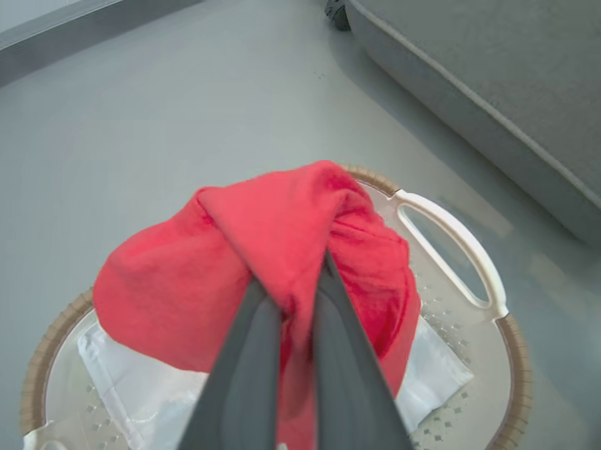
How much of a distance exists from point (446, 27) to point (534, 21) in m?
0.08

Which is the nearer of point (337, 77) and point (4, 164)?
point (4, 164)

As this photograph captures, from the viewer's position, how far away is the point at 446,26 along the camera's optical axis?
0.32m

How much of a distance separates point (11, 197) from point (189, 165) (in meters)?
0.23

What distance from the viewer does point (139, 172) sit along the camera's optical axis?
396 mm

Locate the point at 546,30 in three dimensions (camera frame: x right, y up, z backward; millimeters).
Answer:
(216, 171, -261)

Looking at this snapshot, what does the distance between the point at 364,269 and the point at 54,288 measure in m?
0.38

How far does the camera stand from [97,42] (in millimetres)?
469

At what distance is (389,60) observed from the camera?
16.15 inches

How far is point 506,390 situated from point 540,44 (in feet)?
0.96

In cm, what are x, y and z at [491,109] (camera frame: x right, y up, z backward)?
(21.1, 12.9, -33.9)

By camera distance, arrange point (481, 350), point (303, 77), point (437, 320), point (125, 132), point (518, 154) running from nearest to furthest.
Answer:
point (481, 350), point (437, 320), point (518, 154), point (125, 132), point (303, 77)

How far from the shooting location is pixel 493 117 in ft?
1.12

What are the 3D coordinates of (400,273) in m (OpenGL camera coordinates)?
(0.038, -0.018, -0.117)

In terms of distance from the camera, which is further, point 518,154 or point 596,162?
point 518,154

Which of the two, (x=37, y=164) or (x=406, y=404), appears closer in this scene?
(x=406, y=404)

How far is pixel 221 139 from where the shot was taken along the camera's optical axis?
0.43 meters

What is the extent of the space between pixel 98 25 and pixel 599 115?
0.69 meters

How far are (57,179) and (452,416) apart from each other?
0.50 m

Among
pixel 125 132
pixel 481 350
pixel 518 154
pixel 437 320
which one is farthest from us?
pixel 125 132

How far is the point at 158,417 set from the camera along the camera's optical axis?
24.9cm

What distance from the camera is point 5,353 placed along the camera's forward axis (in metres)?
0.30

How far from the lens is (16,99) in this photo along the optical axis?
0.41 metres
